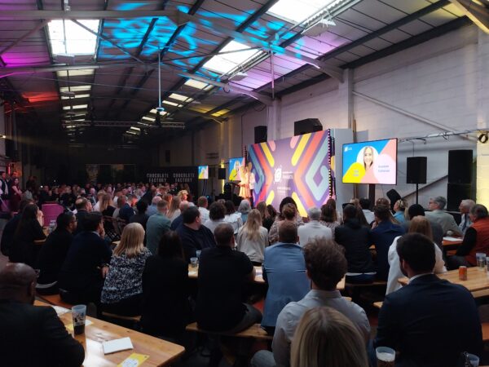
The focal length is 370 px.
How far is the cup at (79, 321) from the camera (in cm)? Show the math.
Edges: (78, 304), (78, 335)
Physical size ≈ 17.3 cm
Apparent size = 335 − 304 = 31 px
Depth = focal length × physical size ÷ apparent size = 370 × 17.3 ÷ 31 = 206.5 cm
